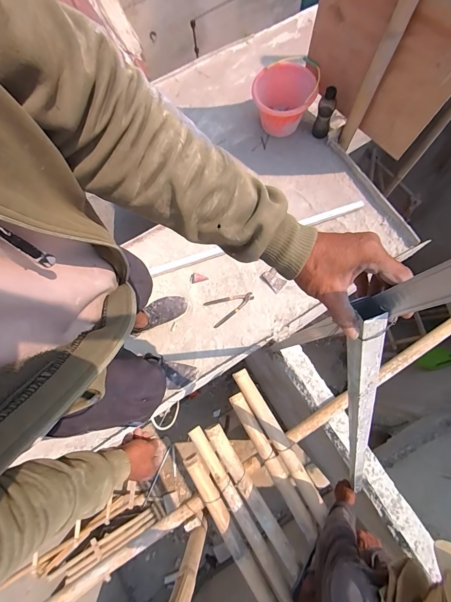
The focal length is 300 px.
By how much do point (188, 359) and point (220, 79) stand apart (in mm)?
1490

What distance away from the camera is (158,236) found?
1447 millimetres

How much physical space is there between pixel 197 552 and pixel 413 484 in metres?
1.595

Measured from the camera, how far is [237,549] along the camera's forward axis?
107.9 cm

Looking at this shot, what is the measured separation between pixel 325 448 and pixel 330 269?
2.421 metres

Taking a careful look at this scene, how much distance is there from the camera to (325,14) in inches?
46.85

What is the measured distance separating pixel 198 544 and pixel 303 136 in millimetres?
1849

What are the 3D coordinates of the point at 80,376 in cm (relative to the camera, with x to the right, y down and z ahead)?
(-11.0, 5.8, 23.2)

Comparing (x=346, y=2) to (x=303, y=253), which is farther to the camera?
(x=346, y=2)

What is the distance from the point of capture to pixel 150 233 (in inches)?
56.94

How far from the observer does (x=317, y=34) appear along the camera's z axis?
126.5cm

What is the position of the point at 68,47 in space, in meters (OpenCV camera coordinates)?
(-0.111, -0.179, 0.219)

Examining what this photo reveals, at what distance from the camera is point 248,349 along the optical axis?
130.7 cm

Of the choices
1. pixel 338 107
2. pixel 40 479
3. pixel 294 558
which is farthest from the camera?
pixel 338 107

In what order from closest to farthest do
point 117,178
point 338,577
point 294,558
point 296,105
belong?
1. point 117,178
2. point 338,577
3. point 294,558
4. point 296,105

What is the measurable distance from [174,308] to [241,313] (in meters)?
0.299

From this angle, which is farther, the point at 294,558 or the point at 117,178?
the point at 294,558

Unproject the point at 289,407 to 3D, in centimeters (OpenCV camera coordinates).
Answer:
(43.3, 71.5, 201.8)

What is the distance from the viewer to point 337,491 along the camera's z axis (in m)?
1.257

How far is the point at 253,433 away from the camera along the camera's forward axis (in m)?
1.168

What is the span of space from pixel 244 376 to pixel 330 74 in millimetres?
1409

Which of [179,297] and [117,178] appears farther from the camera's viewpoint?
[179,297]

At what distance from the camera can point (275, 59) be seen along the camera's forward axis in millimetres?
1629
